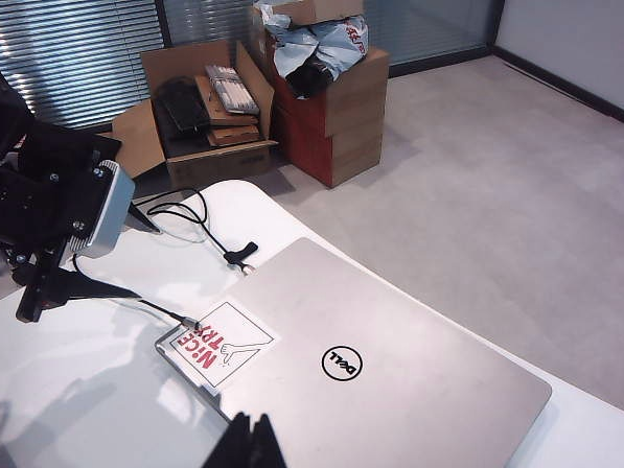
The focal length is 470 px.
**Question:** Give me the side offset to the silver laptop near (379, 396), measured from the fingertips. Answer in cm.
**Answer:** right by 7.9 centimetres

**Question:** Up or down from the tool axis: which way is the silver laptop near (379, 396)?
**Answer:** down

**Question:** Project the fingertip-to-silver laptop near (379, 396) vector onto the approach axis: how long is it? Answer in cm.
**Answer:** 24.3 centimetres

